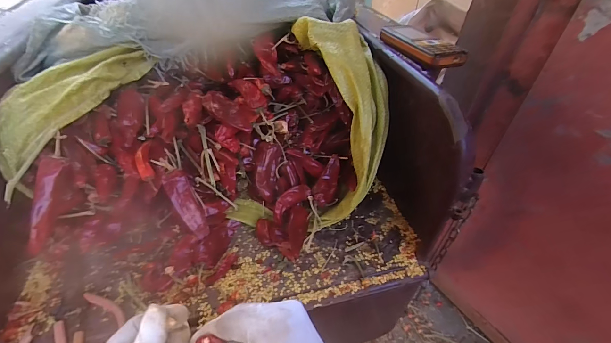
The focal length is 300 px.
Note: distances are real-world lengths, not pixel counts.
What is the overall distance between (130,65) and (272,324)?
16.63 inches

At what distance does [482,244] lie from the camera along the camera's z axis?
0.711 meters

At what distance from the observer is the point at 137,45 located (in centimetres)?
44.8

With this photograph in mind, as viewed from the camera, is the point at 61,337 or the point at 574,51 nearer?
the point at 61,337

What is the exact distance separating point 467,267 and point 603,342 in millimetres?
265

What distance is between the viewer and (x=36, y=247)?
1.102 ft

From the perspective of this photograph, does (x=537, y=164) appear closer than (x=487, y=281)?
Yes

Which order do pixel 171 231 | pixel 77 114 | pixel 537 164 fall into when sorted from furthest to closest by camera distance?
pixel 537 164
pixel 171 231
pixel 77 114

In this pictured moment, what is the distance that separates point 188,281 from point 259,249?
10.2 centimetres

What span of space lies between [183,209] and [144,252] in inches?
3.69

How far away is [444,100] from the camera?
34.3 cm

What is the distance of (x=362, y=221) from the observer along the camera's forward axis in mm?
489

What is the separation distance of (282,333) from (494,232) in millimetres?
619

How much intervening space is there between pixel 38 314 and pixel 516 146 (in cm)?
77.3

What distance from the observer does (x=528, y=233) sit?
0.618 metres

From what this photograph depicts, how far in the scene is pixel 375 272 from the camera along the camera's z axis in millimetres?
422

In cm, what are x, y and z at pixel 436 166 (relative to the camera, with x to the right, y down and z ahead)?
(16.8, -0.7, 38.9)

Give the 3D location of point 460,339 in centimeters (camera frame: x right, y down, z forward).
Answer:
(40.0, 43.4, 78.6)

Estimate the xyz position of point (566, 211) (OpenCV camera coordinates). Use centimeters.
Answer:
(44.9, 6.9, 52.2)

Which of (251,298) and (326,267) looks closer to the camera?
(251,298)

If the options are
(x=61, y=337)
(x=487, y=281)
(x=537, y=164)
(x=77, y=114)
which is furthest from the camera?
(x=487, y=281)

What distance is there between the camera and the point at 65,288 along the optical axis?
15.00 inches

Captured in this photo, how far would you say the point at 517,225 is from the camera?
63.3 cm
